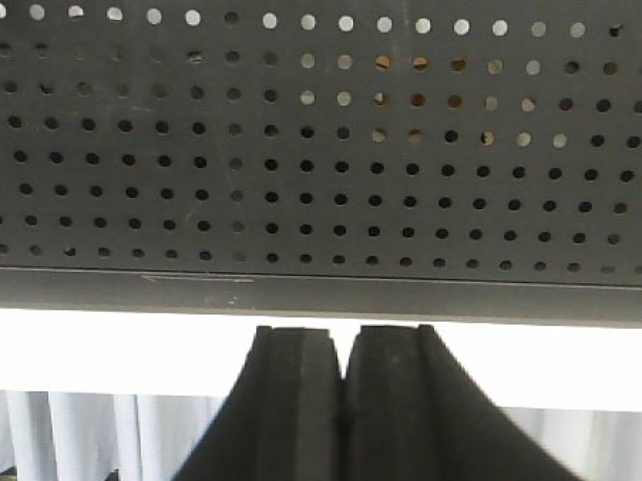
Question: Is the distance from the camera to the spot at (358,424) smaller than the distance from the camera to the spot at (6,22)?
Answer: yes

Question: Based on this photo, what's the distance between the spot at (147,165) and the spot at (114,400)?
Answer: Roughly 39.1 in.

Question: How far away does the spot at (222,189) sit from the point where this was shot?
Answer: It's roughly 12.6 in from the lens.

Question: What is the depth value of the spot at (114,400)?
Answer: About 48.2 in from the camera.

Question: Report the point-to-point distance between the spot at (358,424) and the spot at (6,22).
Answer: Best guess: 10.6 in.

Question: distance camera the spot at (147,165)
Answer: Around 12.5 in.

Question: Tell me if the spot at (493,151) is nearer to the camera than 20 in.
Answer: yes

